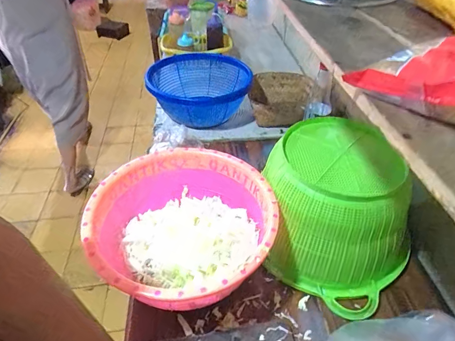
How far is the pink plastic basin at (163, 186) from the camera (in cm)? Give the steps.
Edges: (80, 225), (278, 225)
Real span ≈ 36.6 cm
Span in the image = 278 - 80 = 198 px
Focal length ≈ 320 px
Distance = focal length × real span / span in the image = 320 × 36.6 / 198 = 59.2 cm
